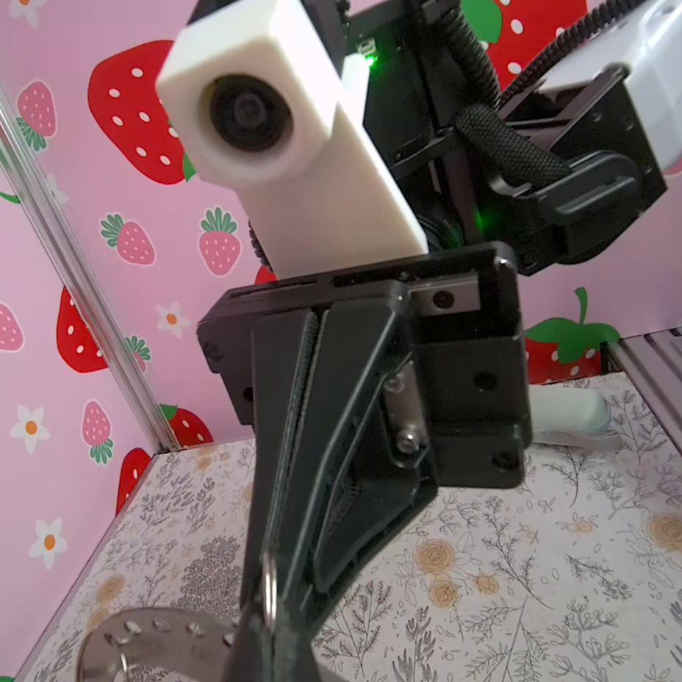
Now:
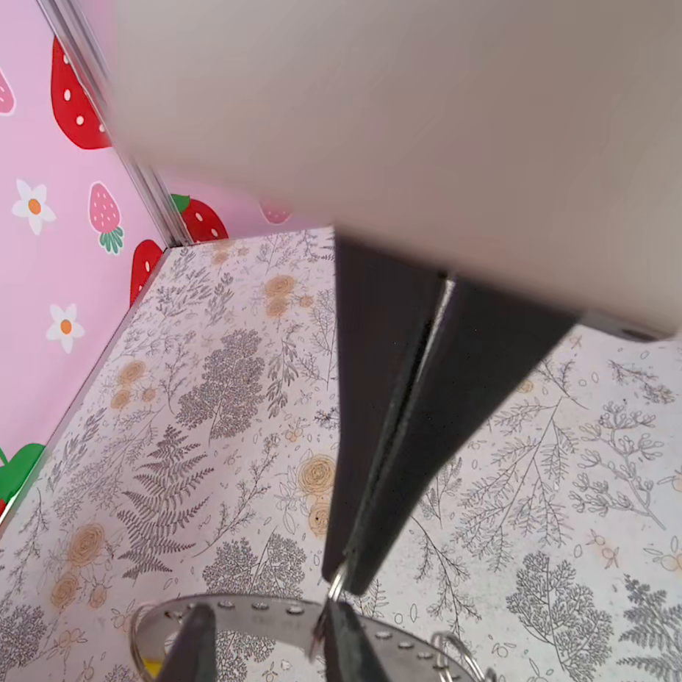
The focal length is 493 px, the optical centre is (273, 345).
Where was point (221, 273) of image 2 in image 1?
[204, 478]
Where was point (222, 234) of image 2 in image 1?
[207, 438]
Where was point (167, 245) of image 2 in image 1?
[155, 451]
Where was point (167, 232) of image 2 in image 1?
[155, 439]
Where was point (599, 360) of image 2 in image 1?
[557, 555]
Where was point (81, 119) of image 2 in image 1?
[81, 348]
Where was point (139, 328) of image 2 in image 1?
[122, 539]
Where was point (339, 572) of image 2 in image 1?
moved
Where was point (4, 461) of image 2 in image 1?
out of view
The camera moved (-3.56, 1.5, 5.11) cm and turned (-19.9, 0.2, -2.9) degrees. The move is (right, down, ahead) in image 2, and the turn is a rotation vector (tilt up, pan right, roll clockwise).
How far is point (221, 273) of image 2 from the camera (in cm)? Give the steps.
Same point in image 1: (204, 478)
Lens distortion: small, but non-square pixels can throw off triangulation
Depth by eye ≈ 72.9 cm
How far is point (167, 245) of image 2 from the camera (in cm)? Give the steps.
Same point in image 1: (155, 451)
Lens distortion: small, but non-square pixels can throw off triangulation
Depth by eye ≈ 87.4 cm
